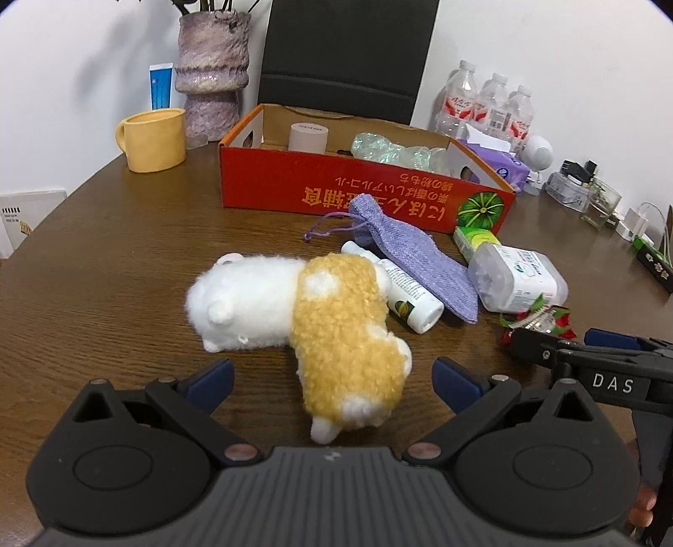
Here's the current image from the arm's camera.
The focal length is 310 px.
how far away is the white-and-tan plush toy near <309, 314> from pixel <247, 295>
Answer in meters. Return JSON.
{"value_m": 0.033}
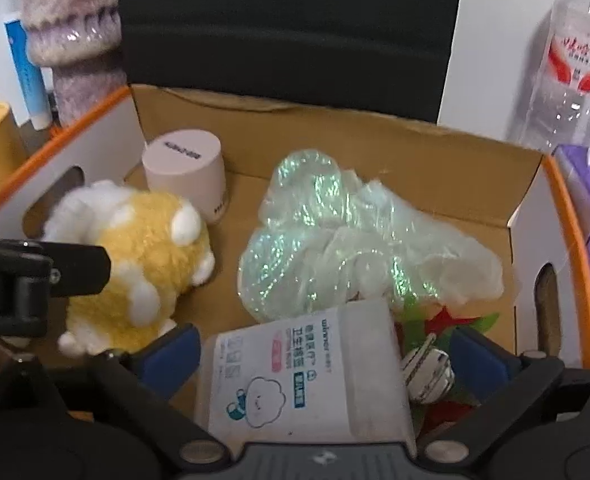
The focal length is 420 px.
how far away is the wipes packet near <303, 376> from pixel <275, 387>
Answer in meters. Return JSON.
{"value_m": 0.012}
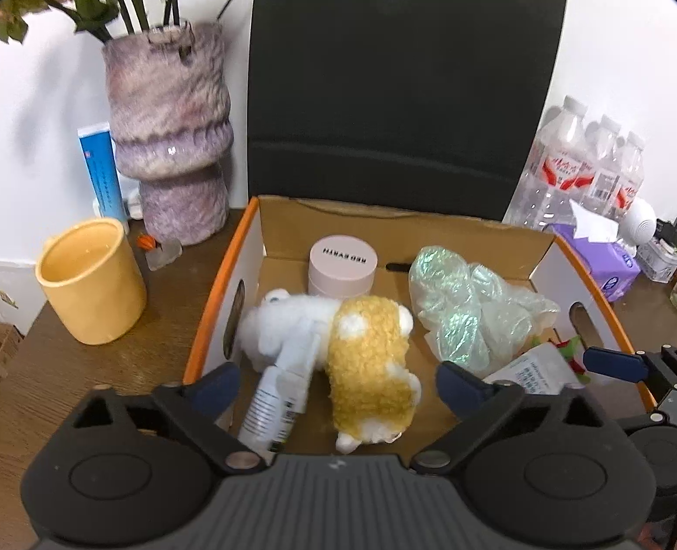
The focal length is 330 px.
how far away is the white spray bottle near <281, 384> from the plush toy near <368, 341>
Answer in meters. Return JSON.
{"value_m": 0.059}
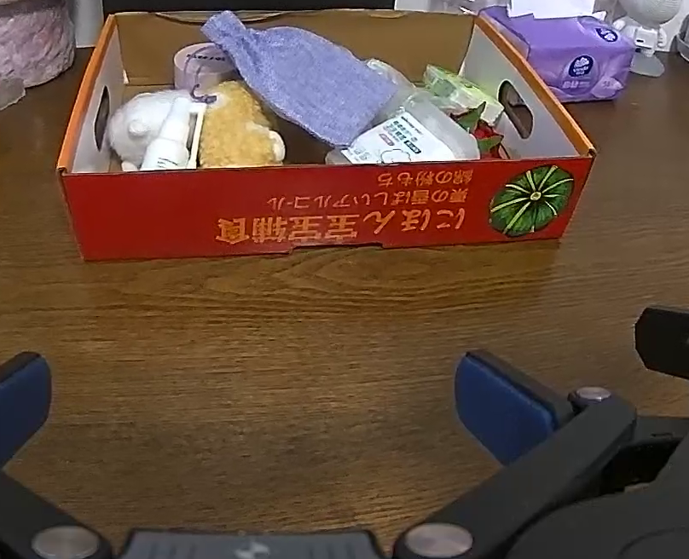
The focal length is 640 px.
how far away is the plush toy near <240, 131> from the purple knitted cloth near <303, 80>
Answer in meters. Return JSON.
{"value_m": 0.062}
